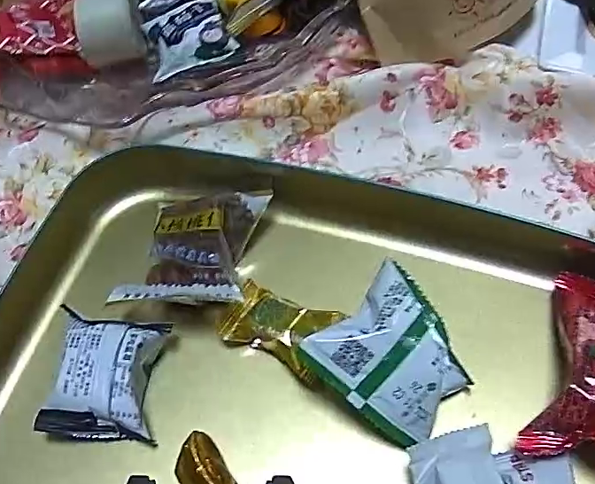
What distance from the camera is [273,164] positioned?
29.6 cm

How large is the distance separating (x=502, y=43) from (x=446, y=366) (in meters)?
0.199

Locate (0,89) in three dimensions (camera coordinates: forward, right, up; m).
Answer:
(0.352, -0.169, 0.094)

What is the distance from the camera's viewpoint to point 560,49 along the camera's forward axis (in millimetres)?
340

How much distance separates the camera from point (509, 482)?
224 mm

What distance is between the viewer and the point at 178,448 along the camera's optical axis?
0.839 ft

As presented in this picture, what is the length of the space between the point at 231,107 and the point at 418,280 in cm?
12.6

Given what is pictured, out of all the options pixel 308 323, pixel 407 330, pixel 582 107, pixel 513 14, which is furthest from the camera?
pixel 513 14

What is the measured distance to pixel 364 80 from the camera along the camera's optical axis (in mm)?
331

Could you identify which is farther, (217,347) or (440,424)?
(217,347)

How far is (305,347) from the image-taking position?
0.241 meters

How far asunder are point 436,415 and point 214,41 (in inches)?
8.98

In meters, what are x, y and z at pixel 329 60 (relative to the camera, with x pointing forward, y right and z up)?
(0.347, 0.019, 0.098)

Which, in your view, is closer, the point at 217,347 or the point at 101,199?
the point at 217,347

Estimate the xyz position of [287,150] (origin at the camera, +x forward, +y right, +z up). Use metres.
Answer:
(0.333, -0.005, 0.046)

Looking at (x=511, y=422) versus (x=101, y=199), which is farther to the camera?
(x=101, y=199)

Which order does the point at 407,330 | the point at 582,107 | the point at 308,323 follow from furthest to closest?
the point at 582,107 → the point at 308,323 → the point at 407,330

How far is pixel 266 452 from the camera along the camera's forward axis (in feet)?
0.826

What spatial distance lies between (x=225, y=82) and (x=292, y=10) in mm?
67

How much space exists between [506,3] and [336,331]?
0.223 metres

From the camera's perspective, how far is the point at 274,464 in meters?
0.249

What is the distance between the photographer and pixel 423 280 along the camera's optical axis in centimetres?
28.5

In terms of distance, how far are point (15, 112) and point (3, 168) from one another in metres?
0.033
